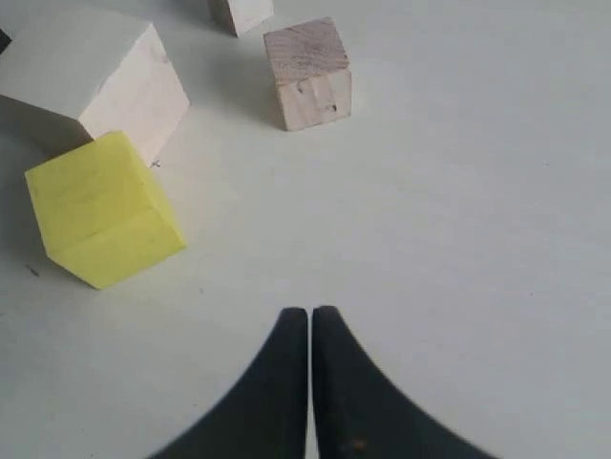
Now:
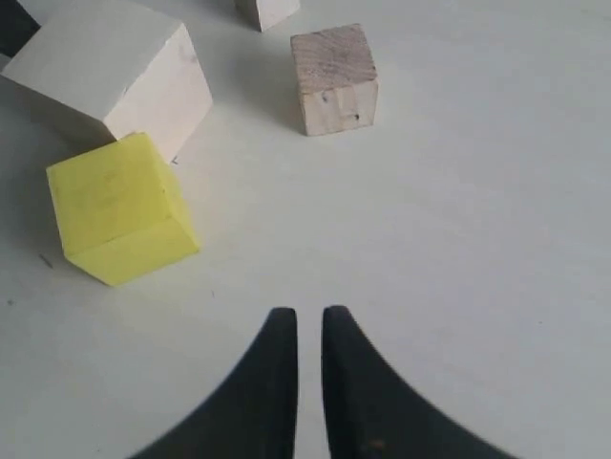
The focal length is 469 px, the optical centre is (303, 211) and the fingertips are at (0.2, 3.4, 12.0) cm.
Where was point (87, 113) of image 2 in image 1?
[62, 113]
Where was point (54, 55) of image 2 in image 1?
[27, 63]
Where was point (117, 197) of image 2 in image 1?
[97, 193]
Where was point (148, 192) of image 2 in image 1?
[127, 186]
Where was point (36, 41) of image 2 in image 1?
[9, 52]
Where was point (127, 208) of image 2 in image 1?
[107, 203]
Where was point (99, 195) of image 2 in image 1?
[78, 192]
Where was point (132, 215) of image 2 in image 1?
[112, 209]
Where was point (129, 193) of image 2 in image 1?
[108, 189]
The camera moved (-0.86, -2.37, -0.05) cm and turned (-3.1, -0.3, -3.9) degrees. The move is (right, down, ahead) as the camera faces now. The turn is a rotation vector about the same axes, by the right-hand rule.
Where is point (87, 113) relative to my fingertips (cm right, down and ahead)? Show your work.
In image 1: (62, 113)
Lens distortion: small
Corrected for the turn = (62, 113) rotated by (3.1, 0.3, 3.9) degrees = (70, 70)
Parallax in y = 70 - 113 = -43 px
Pixels from centre = 70 - 211 = -141 px
Depth = (focal length · move down - pixels from centre · move ahead) / parallax = (469 · (-2.37) - (-141) · (-0.05)) / (-43) = (-1111.53 - 7.05) / (-43) = -1118.58 / (-43) = 26.0 cm
Right of the camera ≈ -11.8 cm
Down from the camera ≈ -5.4 cm
Offset = (right, down, depth) - fingertips = (-11.8, -5.4, 26.0) - (0.2, 3.4, 12.0) = (-12.0, -8.8, 14.0) cm
Is that point where the fingertips would close? no
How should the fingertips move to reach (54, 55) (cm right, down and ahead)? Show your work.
In image 1: (27, 63)
Lens distortion: small
Corrected for the turn = (27, 63) rotated by (3.1, 0.3, 3.9) degrees = (37, 16)
Parallax in y = 16 - 55 = -39 px
Pixels from centre = 16 - 211 = -195 px
Depth = (focal length · move down - pixels from centre · move ahead) / parallax = (469 · (-2.37) - (-195) · (-0.05)) / (-39) = (-1111.53 - 9.75) / (-39) = -1121.28 / (-39) = 28.8 cm
Right of the camera ≈ -15.1 cm
Down from the camera ≈ -9.4 cm
Offset = (right, down, depth) - fingertips = (-15.1, -9.4, 28.8) - (0.2, 3.4, 12.0) = (-15.3, -12.8, 16.8) cm
Is that point where the fingertips would close? no
